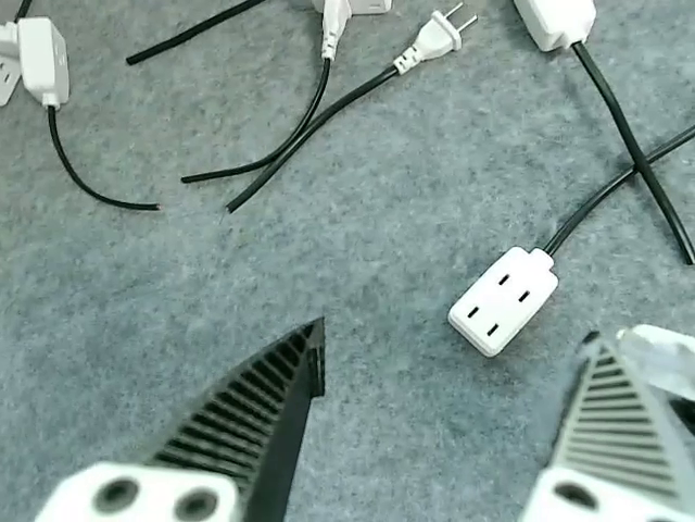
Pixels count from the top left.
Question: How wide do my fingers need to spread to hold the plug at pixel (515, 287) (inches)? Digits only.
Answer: 1.1

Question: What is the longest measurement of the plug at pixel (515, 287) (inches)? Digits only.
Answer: 2.2

